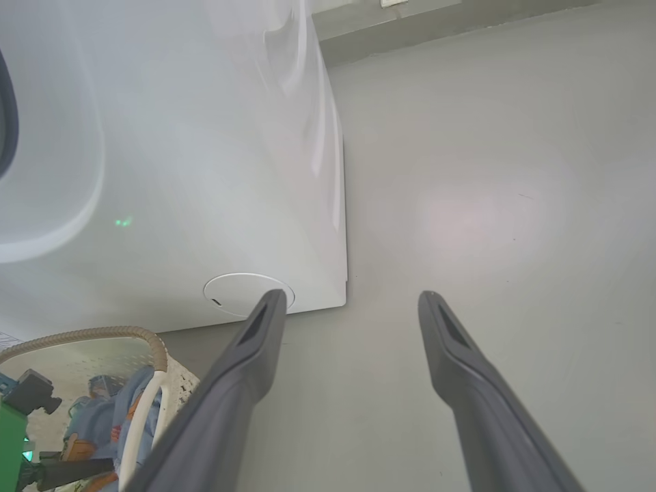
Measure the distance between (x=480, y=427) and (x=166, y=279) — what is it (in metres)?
0.394

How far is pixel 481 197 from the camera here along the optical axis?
1.699 ft

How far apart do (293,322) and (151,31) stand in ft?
1.186

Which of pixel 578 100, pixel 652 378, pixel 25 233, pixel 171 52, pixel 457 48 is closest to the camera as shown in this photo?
pixel 171 52

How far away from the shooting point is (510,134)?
0.591 m

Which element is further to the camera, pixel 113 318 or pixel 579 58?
pixel 579 58

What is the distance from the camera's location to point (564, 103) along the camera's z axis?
23.65 inches

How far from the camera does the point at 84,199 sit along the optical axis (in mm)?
316

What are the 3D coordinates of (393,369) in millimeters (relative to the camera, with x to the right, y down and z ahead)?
(79, 148, 390)

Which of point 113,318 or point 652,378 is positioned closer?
point 652,378

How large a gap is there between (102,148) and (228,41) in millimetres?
124

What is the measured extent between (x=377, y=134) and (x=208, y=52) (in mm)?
543

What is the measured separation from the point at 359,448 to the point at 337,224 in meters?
0.292

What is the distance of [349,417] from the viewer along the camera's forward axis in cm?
37.1

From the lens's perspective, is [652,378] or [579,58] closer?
[652,378]

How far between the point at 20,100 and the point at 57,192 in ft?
0.298

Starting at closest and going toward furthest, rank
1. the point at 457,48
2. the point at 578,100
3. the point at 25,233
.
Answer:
the point at 25,233, the point at 578,100, the point at 457,48

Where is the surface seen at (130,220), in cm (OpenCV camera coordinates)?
(-18.2, -2.3, 32.0)

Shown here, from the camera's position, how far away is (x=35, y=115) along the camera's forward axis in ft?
0.876

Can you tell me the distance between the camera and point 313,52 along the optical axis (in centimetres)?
61.2

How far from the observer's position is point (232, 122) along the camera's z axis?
247mm

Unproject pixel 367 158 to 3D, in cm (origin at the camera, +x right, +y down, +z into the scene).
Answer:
(7.9, -17.0, 67.0)

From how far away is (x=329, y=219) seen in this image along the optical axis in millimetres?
443
